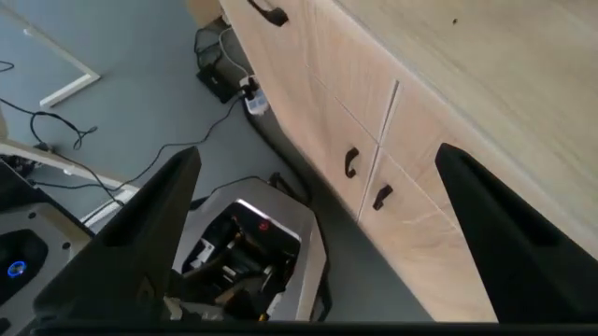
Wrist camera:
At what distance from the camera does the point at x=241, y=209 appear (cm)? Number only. 101.6
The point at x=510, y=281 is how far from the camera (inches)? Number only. 3.1
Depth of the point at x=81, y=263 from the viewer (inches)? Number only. 2.7
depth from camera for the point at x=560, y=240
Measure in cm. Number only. 7.5
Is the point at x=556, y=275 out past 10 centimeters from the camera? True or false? false
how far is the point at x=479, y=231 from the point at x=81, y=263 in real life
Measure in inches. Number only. 4.2
